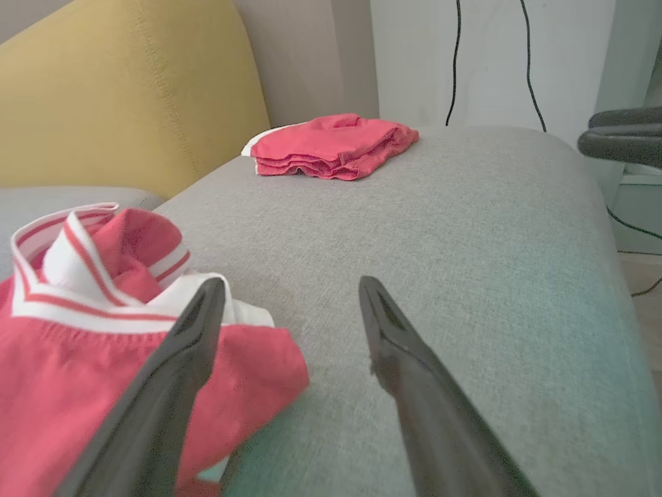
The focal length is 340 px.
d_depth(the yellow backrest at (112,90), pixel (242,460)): 44.4 centimeters
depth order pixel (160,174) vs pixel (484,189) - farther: pixel (160,174)
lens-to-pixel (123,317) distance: 12.3 centimeters
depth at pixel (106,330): 11.5 centimeters
